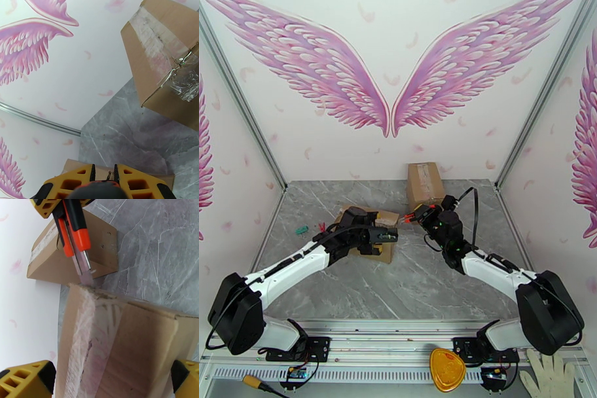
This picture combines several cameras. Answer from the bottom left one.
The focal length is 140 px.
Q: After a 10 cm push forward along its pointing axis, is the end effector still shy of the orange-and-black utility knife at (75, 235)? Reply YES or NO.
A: NO.
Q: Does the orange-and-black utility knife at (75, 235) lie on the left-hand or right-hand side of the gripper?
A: left
